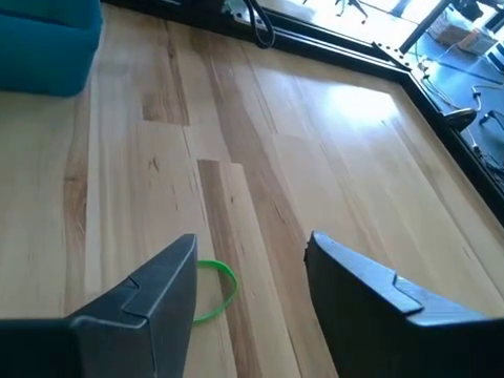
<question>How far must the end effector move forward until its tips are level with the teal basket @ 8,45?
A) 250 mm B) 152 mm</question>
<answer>B) 152 mm</answer>
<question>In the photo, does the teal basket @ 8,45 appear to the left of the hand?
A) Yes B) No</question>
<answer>A) Yes</answer>
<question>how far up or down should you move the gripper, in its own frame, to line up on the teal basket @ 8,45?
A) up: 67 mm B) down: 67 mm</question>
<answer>A) up: 67 mm</answer>
